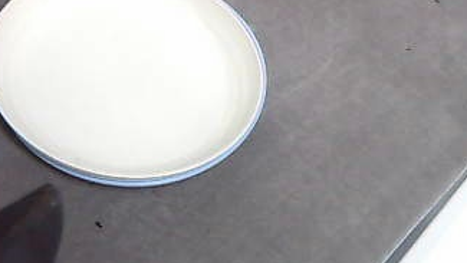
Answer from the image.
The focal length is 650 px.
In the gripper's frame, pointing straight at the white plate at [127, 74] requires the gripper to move down.
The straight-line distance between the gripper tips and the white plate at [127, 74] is 41 centimetres.
